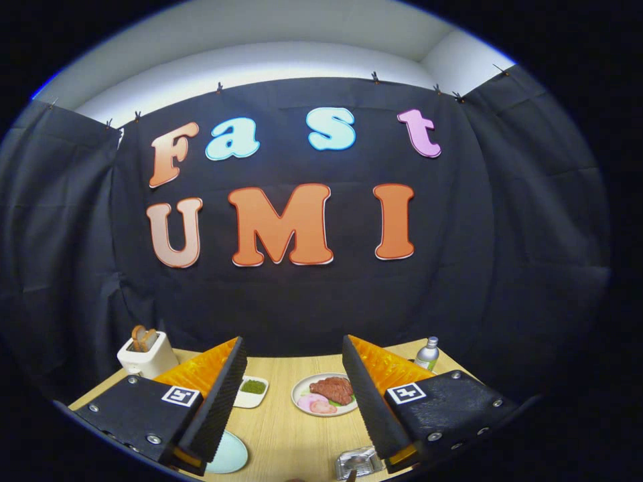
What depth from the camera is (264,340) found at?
803 mm

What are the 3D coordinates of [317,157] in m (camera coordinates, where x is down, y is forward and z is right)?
(-0.357, 0.768, -0.008)

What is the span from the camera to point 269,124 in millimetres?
758

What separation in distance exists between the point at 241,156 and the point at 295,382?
0.940m

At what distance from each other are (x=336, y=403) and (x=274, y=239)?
0.648m

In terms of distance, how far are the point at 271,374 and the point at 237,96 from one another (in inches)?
51.36

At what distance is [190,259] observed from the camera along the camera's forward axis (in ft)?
2.561

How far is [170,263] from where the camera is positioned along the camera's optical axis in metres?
0.780

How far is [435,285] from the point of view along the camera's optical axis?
0.812 metres

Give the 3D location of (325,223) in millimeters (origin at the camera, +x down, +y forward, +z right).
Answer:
(-70, 781, 14)

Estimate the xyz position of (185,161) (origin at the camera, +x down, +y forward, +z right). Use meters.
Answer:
(-0.406, 0.757, -0.572)

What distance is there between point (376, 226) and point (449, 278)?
415 mm

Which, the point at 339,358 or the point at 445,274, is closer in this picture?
the point at 339,358

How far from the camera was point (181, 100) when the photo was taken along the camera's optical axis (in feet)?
2.434

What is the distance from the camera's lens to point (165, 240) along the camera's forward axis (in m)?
0.773

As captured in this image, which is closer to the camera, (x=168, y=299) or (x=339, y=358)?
(x=339, y=358)

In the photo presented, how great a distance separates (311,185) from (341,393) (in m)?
0.766

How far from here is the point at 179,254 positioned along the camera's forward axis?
77.8 centimetres

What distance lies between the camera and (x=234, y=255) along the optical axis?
78.2cm

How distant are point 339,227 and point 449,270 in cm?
50.8

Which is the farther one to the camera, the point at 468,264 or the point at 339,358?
the point at 468,264
